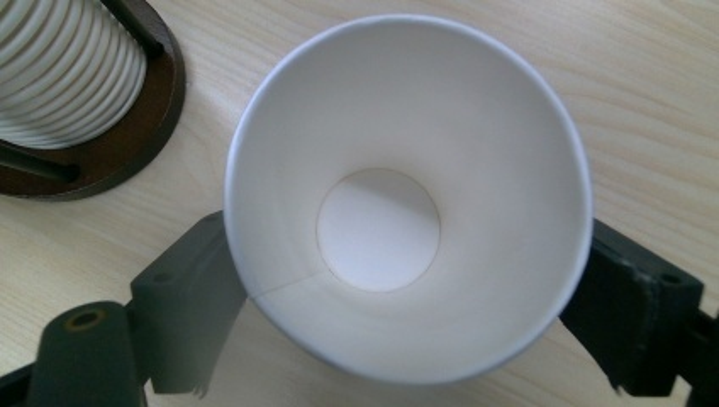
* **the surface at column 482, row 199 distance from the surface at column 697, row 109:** 0.157 meters
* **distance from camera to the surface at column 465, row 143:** 0.106 meters
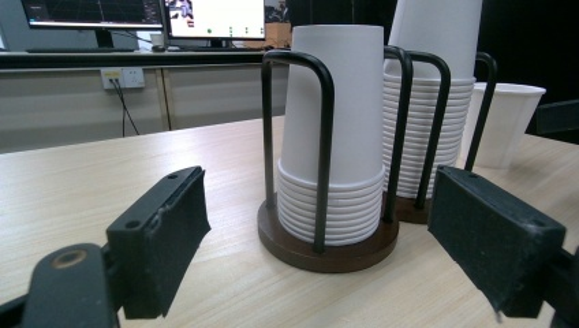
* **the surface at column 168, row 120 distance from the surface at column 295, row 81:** 1.558 meters
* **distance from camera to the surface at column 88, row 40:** 1.828 meters
